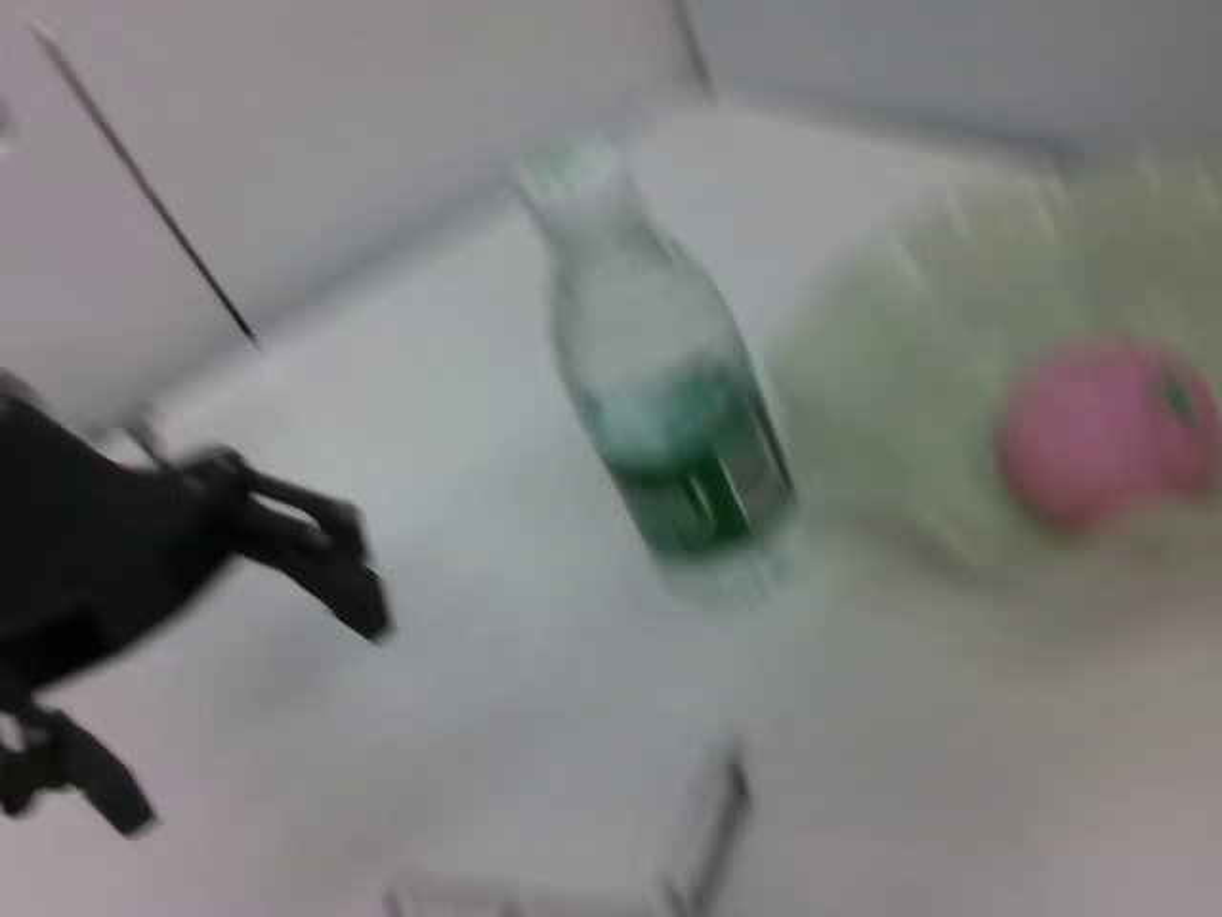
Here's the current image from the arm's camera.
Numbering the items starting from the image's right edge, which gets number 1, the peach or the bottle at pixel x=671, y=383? the peach
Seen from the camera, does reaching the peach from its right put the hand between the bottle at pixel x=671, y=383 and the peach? no
